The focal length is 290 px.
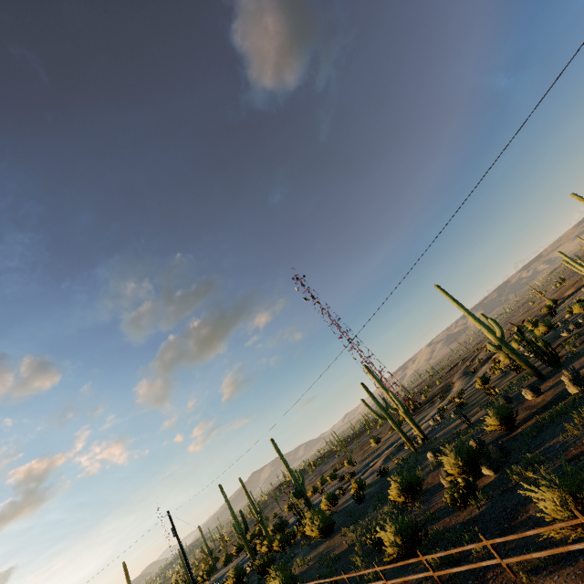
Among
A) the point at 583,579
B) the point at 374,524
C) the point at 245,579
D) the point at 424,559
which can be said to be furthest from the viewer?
the point at 245,579

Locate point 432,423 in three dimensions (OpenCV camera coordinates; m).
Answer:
(17.76, 16.61, 36.78)

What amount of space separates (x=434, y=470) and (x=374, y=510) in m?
5.43

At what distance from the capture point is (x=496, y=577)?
7.74m

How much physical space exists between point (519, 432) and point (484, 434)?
14.0 ft

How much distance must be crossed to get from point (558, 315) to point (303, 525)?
195 ft

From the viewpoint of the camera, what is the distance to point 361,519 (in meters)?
22.1

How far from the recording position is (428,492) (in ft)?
57.8

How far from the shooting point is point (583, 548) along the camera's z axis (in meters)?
6.71

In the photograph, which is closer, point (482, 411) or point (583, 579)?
point (583, 579)

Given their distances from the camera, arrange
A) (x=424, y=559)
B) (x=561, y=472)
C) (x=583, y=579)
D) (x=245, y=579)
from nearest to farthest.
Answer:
(x=583, y=579) < (x=424, y=559) < (x=561, y=472) < (x=245, y=579)

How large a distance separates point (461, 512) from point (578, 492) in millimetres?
7791

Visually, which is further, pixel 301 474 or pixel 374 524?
pixel 301 474

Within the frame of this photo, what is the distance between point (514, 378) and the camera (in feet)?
98.5

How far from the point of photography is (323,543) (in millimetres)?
23031

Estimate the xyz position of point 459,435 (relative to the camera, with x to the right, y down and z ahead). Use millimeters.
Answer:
(14121, 12120, 24625)

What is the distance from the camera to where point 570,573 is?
6355mm

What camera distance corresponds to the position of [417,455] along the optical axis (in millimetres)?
27344

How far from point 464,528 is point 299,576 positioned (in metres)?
14.9

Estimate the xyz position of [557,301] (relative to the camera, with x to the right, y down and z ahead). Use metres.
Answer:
(66.10, 2.39, 72.81)

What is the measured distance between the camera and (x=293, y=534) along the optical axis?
1206 inches

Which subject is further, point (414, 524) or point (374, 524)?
point (374, 524)

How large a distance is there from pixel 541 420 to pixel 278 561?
26.8 metres
